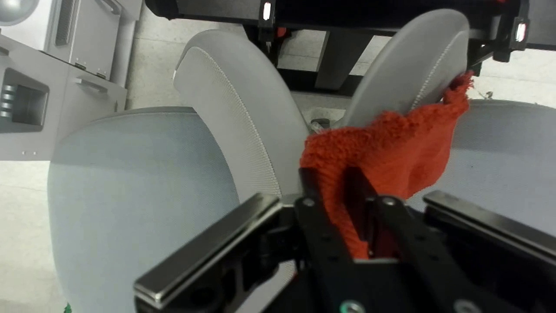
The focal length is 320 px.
Compared to point (75,207), how much farther from the lens is point (364,63) (cm)?
About 36.0 centimetres.
What's the depth of point (173,156) in this frame (cm)?
About 69.6 centimetres.
What's the depth to point (192,58) (cm)?
About 33.2 centimetres.
Compute the depth of point (28,57) in camera coordinates. Measure in cm.
About 68.4 centimetres.
How much is the distance from point (28,57) to point (247,207) (cm)?
About 80.5 centimetres.
What's the depth of point (247,207) in this frame (cm)?
About 11.8 centimetres.
Depth to point (282,229), please. Measure in cm.
About 11.9 centimetres.
